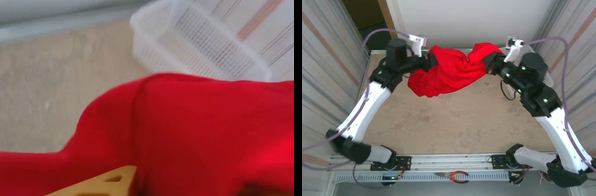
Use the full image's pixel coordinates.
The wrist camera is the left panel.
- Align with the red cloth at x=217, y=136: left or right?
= right
